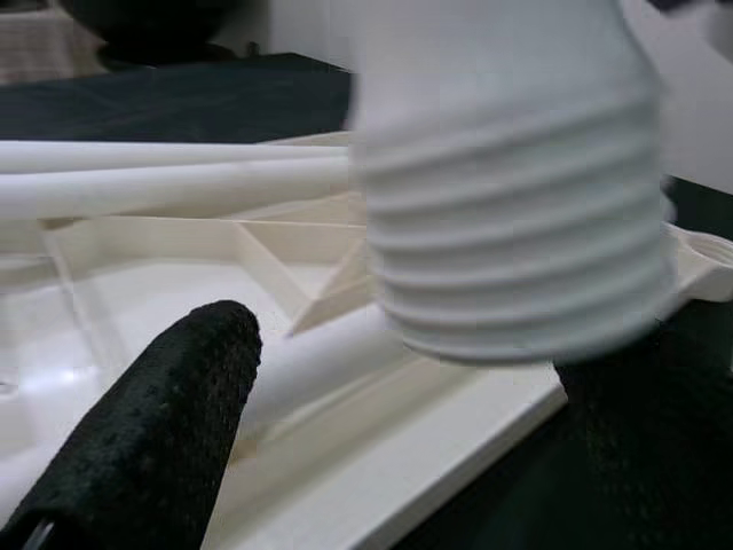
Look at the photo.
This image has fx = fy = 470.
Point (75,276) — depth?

It's about 28.5 cm away.

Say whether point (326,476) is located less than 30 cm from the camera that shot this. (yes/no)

yes

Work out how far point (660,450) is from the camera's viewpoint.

Roughly 6.6 cm from the viewpoint.

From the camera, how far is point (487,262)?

Depth: 6.5 cm.

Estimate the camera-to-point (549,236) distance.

I'd estimate 6.1 cm.

